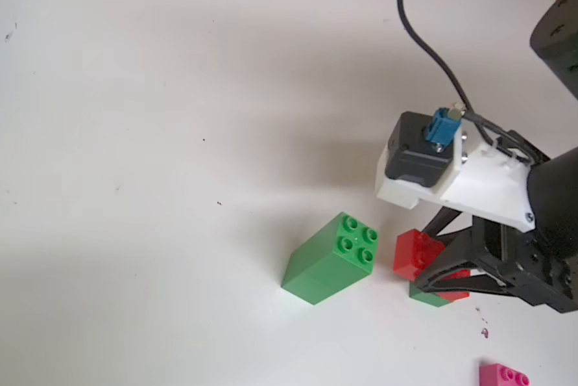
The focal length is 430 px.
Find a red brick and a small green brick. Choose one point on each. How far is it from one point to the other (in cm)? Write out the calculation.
Red brick: at (417, 253), depth ≈ 36.1 cm
Small green brick: at (429, 297), depth ≈ 37.5 cm
Difference in the image plane ≈ 3.9 cm
Depth difference = 37.5 - 36.1 = 1.4 cm
Total distance = √(difference in the image plane² + depth difference²) = √(3.9² + 1.4²) = 4.1 cm
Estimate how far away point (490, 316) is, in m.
0.404
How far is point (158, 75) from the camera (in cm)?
37.5
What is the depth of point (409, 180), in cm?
27.5
